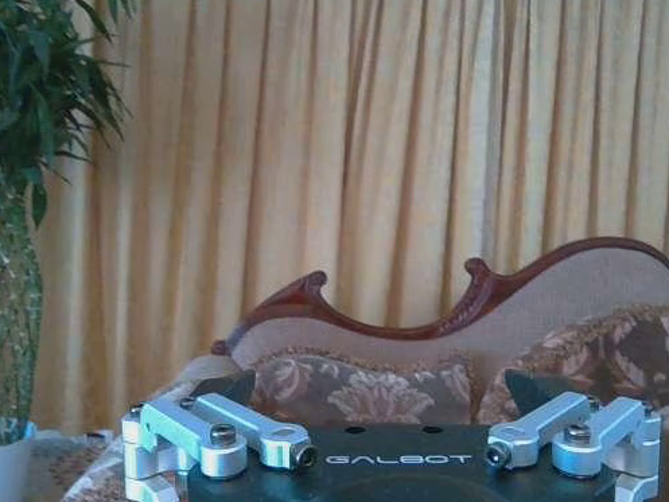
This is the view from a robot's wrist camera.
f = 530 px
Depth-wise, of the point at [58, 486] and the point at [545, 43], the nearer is the point at [58, 486].
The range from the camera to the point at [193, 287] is 7.8 feet.
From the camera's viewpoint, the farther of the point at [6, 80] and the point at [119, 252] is the point at [119, 252].
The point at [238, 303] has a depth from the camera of 7.8 feet.
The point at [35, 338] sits 5.8 feet from the camera.
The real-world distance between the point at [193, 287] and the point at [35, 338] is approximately 2.3 feet.
